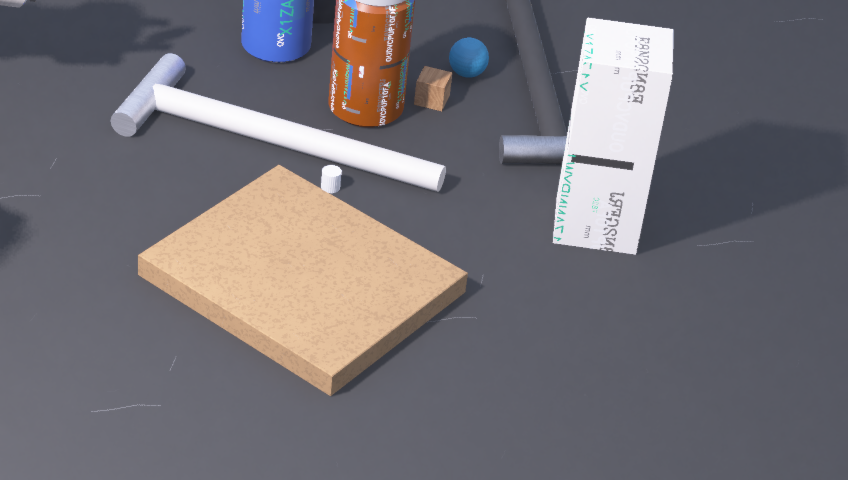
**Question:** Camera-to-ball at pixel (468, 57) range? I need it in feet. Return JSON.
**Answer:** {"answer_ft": 6.6}

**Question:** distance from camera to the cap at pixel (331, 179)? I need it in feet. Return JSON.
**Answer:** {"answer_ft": 6.1}

